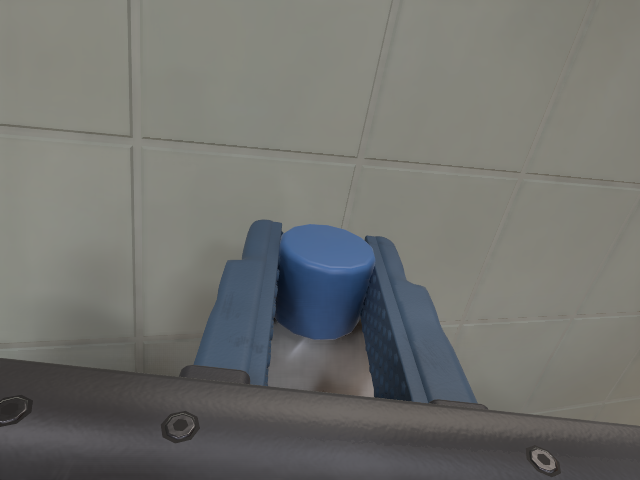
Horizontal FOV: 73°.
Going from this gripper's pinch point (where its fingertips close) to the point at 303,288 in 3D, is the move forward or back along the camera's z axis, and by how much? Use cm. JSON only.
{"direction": "back", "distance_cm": 3.0}

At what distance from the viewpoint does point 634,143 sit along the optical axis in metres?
0.27

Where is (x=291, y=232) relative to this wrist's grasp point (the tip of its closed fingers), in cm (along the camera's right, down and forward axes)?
(-0.9, -0.7, -1.9)

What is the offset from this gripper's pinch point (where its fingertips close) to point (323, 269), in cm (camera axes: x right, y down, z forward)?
(0.1, 0.4, -3.4)

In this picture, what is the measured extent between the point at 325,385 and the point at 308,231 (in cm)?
4.8

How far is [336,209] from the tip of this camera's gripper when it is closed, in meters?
0.08

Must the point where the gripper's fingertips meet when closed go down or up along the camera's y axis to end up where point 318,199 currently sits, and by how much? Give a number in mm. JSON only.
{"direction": "up", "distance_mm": 26}

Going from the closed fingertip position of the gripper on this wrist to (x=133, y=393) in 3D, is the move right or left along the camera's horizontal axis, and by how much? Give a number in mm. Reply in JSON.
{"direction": "left", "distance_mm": 25}

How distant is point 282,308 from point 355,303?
0.02 metres

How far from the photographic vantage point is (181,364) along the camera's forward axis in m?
0.25

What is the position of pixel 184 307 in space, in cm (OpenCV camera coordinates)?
(-7.3, 3.6, 23.3)

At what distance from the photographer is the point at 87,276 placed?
208 millimetres

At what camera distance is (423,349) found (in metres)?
0.10

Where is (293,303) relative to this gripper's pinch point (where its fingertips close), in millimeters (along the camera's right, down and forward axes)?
(-8, 14, -27)

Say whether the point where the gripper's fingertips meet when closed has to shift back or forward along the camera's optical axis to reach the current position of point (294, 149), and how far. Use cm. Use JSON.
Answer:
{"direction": "forward", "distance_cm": 5.5}

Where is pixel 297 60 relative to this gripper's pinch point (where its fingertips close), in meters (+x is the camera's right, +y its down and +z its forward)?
(-0.010, -0.083, 0.035)

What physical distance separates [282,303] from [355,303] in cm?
2.2

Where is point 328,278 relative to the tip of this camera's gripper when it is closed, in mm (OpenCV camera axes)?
(3, 6, -34)

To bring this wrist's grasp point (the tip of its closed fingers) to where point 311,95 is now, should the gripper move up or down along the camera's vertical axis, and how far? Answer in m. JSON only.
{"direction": "up", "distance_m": 0.071}

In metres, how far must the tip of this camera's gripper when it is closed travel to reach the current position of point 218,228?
0.08
